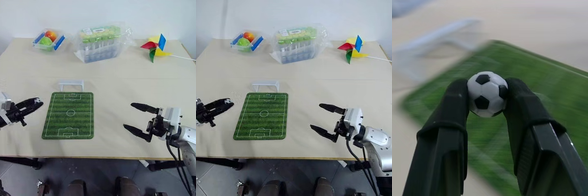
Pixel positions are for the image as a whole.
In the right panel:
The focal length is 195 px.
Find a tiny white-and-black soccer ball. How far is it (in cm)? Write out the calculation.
Location: (487, 94)
Edges: (487, 71), (487, 117)
Size in pixels = 117 - 71 = 46 px
Physical size: about 2.2 cm
Depth = focal length * physical size / size in pixels = 195 * 2.2 / 46 = 9.3 cm
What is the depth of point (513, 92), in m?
0.084
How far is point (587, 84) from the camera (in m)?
0.241
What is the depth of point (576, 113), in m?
0.205
